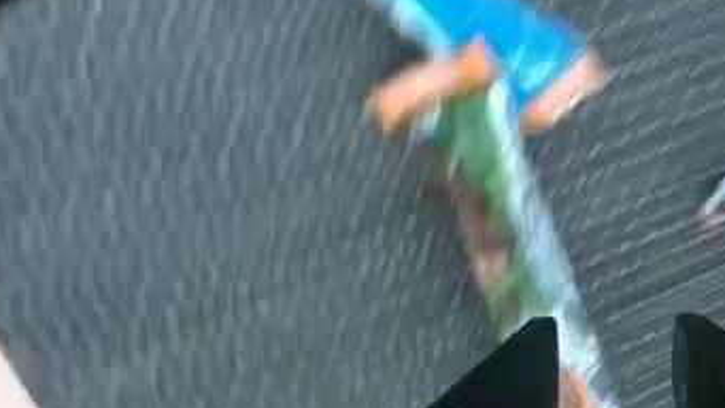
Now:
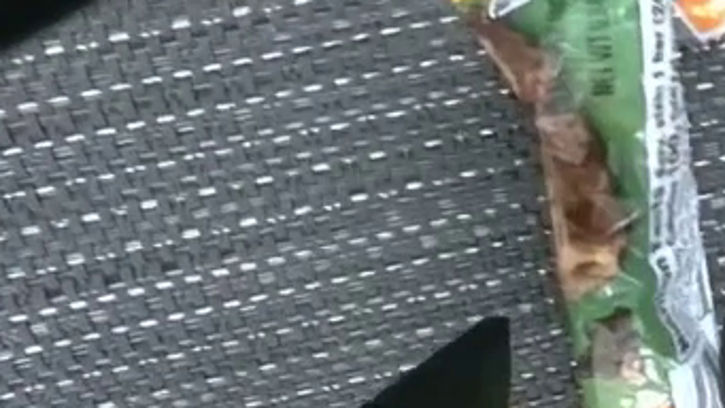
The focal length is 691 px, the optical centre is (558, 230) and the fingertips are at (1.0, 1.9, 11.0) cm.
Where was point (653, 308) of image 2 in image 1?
[533, 285]
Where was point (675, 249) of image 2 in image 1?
[540, 249]
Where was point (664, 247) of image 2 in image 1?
[533, 248]
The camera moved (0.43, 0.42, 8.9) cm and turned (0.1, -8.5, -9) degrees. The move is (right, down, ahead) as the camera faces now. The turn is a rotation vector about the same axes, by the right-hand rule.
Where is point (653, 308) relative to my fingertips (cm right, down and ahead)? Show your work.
Match in image 1: (533, 285)
Lens distortion: small
Without the rotation = (533, 285) rotated by (-0.1, 8.5, 9) degrees = (627, 290)
Disparity in x = 627 - 653 = -26 px
Pixels from centre = 627 - 558 = 69 px
Depth = (focal length * move right - pixels from centre * move ahead) / disparity = (691 * 0.43 - 69 * 8.9) / (-26) = (297.13 - 614.1) / (-26) = -316.97 / (-26) = 12.2 cm
Right of the camera = (x - centre x) * depth / focal length = (653 - 558) * 12.2 / 691 = 1.7 cm
Down from the camera = (y - centre y) * depth / focal length = (308 - 230) * 12.2 / 691 = 1.4 cm
From the fingertips = (right, down, depth) - fingertips = (1.7, 1.4, 12.2) - (1.0, 1.9, 11.0) = (0.7, -0.5, 1.2) cm
If I closed now, would that point be between the fingertips? maybe
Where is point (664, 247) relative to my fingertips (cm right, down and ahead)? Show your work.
Match in image 1: (533, 248)
Lens distortion: small
Without the rotation = (533, 248) rotated by (-0.1, 8.5, 9) degrees = (633, 253)
Disparity in x = 633 - 664 = -31 px
Pixels from centre = 633 - 558 = 75 px
Depth = (focal length * move right - pixels from centre * move ahead) / disparity = (691 * 0.43 - 75 * 8.9) / (-31) = (297.13 - 667.5) / (-31) = -370.37 / (-31) = 11.9 cm
Right of the camera = (x - centre x) * depth / focal length = (664 - 558) * 11.9 / 691 = 1.8 cm
Down from the camera = (y - centre y) * depth / focal length = (247 - 230) * 11.9 / 691 = 0.3 cm
From the fingertips = (right, down, depth) - fingertips = (1.8, 0.3, 11.9) - (1.0, 1.9, 11.0) = (0.8, -1.6, 0.9) cm
If I closed now, would that point be between the fingertips? no
